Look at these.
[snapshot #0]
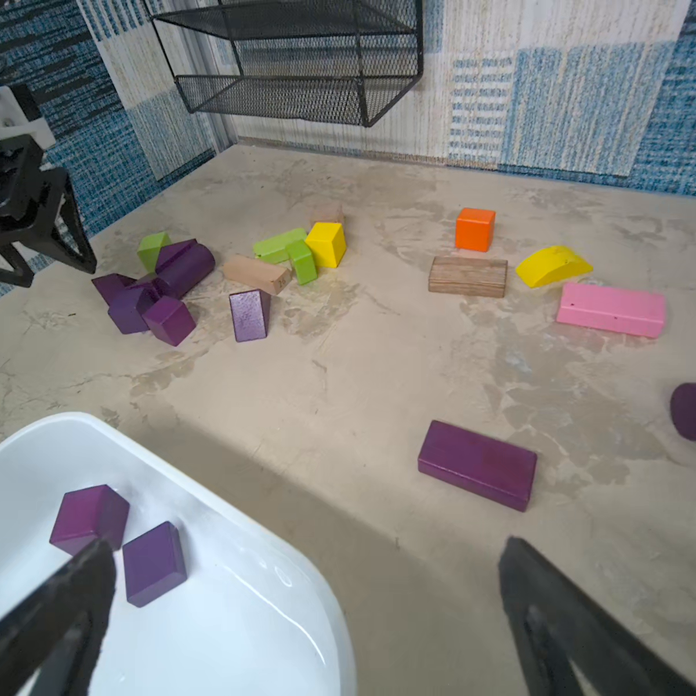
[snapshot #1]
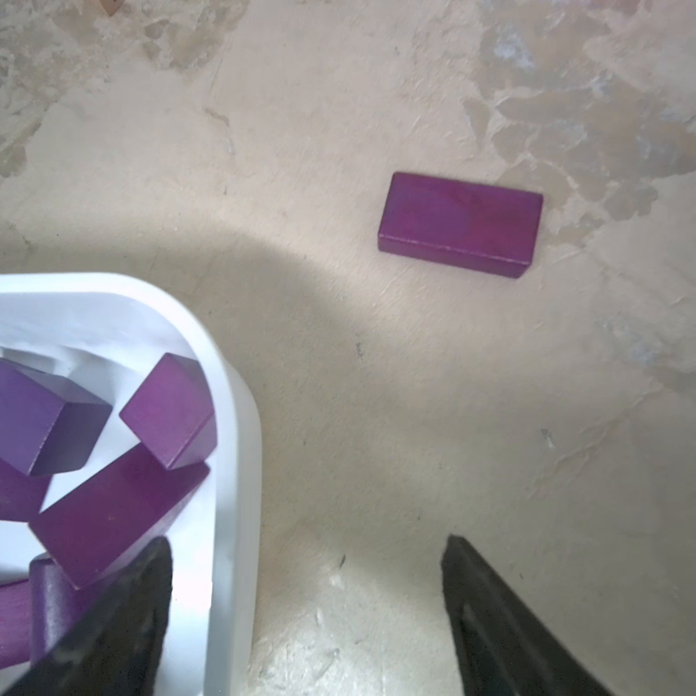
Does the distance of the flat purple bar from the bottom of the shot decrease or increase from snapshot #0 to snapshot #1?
increase
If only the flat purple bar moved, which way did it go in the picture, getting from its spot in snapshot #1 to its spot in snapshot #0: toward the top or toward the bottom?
toward the bottom
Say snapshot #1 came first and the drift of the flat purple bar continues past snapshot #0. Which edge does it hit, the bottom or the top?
the bottom
